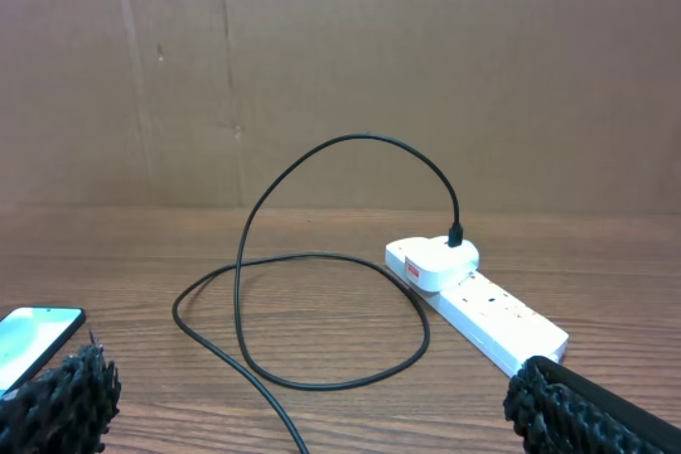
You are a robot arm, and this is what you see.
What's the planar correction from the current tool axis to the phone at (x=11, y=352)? 27.0 centimeters to the left and 17.4 centimeters down
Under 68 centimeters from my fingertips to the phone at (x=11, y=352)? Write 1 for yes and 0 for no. 1
